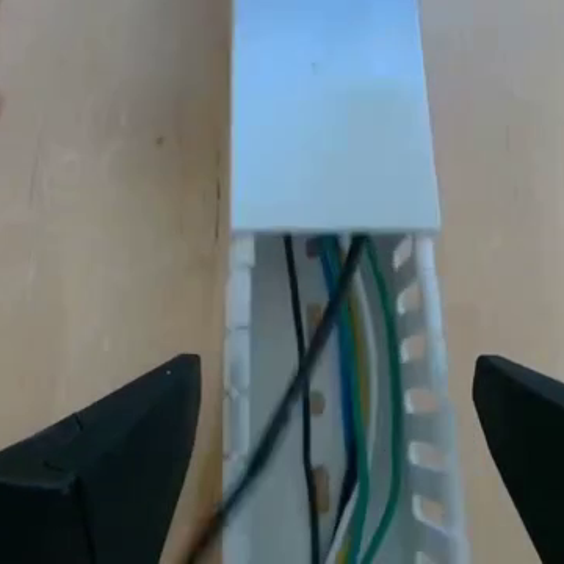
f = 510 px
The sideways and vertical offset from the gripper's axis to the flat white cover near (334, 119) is 4 mm right and 51 mm up.
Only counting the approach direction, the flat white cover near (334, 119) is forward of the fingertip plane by 37 mm.
